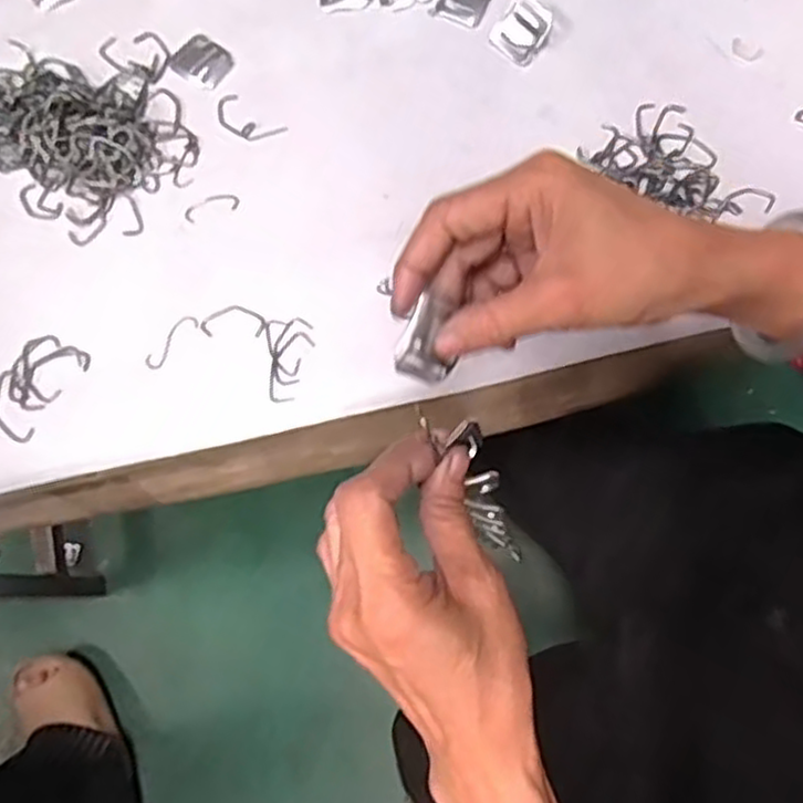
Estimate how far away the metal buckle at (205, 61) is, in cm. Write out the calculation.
Edge pixels: (180, 46), (225, 78)
Physical size ≈ 3.5 cm
Size in the image = sqrt((225 - 180)^2 + (78 - 46)^2) = 55 px
Focal length ≈ 790 px
Depth = focal length * physical size / size in the image = 790 * 3.5 / 55 = 50.3 cm
